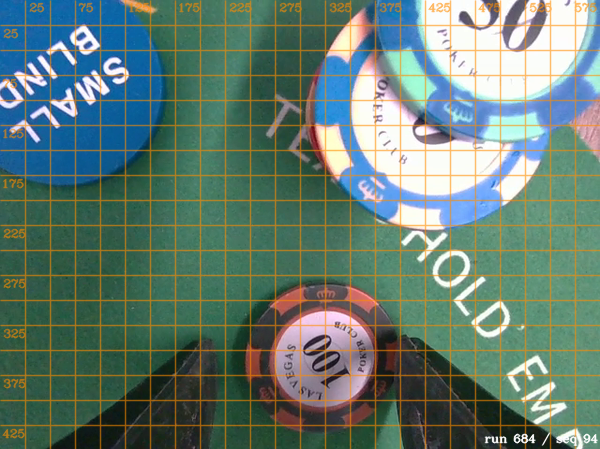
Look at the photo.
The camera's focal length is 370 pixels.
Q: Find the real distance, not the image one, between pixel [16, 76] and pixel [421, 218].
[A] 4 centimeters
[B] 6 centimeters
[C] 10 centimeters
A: C
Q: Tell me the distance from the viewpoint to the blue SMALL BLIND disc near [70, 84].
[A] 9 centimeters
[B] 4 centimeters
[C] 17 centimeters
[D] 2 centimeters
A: A
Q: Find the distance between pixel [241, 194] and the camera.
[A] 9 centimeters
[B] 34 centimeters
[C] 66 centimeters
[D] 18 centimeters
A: A
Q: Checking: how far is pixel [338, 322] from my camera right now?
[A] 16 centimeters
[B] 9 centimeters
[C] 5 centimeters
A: B
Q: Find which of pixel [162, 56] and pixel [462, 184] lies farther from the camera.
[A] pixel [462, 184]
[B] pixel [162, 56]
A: B
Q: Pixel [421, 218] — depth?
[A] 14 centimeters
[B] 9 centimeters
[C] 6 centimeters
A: C
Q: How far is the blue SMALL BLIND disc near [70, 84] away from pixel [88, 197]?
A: 3 centimeters
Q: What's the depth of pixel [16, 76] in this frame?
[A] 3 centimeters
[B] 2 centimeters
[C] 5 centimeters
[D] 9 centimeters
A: D
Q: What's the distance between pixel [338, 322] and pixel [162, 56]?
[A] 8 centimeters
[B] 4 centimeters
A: A
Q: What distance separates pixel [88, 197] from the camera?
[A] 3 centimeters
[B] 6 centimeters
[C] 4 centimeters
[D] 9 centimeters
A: D
